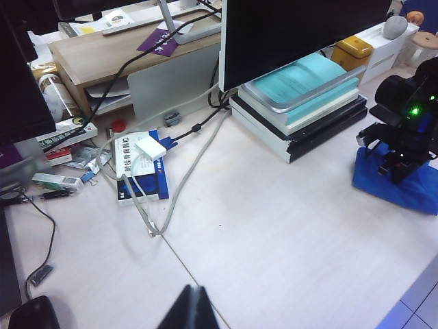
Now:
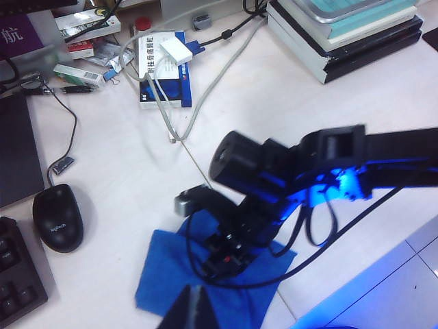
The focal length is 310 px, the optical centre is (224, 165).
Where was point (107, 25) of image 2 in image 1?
[84, 131]
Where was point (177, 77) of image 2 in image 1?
[153, 171]
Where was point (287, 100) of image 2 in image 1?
[258, 181]
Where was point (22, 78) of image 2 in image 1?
[2, 190]
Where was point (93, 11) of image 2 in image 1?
[70, 120]
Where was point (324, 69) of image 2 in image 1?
[287, 151]
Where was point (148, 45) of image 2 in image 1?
[124, 145]
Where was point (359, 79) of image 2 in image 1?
[320, 155]
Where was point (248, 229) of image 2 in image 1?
moved
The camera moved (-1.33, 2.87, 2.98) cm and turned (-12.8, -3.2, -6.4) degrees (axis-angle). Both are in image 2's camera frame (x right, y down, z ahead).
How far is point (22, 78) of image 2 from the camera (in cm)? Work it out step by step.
Same point in image 1: (2, 190)
Lens distortion: small
Without the rotation = (2, 190) rotated by (12.8, 3.2, 6.4) degrees = (27, 97)
Parallax in y = 97 - 78 = 19 px
Pixels from centre = 97 - 165 = -68 px
Depth = (focal length * move down - pixels from centre * move ahead) / parallax = (310 * 2.87 - (-68) * 2.98) / 19 = (889.7 - (-202.64)) / 19 = 1092.34 / 19 = 57.5 cm
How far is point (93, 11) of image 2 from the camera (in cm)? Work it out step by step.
Same point in image 1: (70, 120)
Lens distortion: small
Without the rotation = (70, 120) rotated by (12.8, 3.2, 6.4) degrees = (92, 31)
Parallax in y = 31 - 11 = 20 px
Pixels from centre = 31 - 165 = -134 px
Depth = (focal length * move down - pixels from centre * move ahead) / parallax = (310 * 2.87 - (-134) * 2.98) / 20 = (889.7 - (-399.32)) / 20 = 1289.02 / 20 = 64.5 cm
